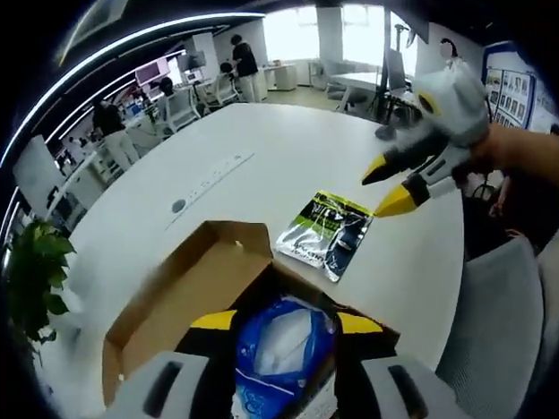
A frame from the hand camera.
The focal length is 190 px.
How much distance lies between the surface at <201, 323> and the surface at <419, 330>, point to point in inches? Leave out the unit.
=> 11.1
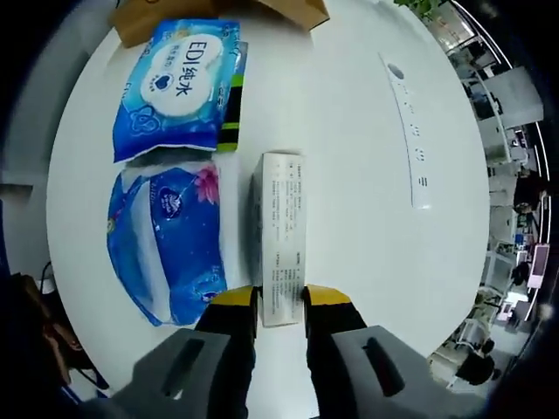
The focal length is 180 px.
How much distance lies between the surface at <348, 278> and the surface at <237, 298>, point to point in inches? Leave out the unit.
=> 5.6
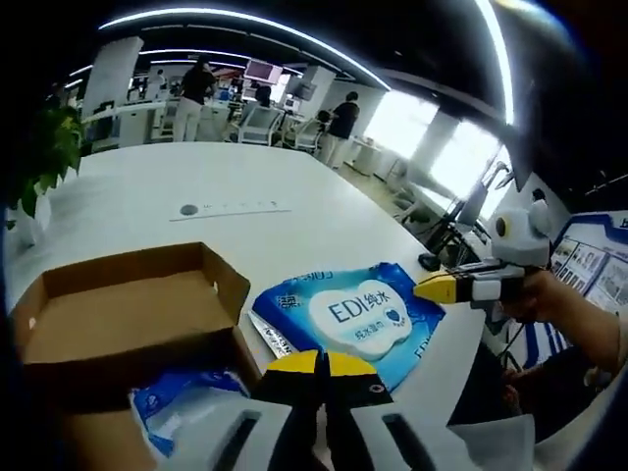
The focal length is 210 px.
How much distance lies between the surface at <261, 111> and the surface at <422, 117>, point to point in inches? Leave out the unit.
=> 139.6
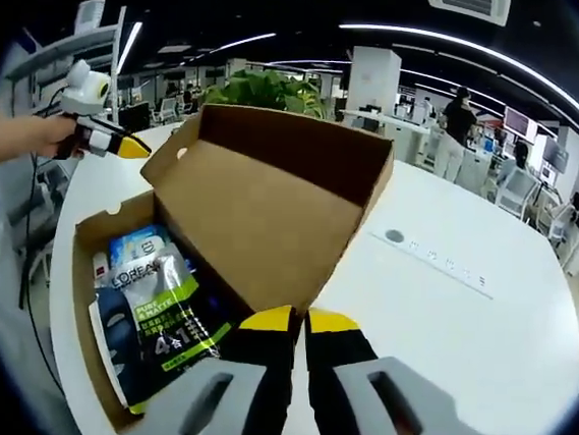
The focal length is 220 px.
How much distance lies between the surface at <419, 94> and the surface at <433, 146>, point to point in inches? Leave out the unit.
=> 164.3
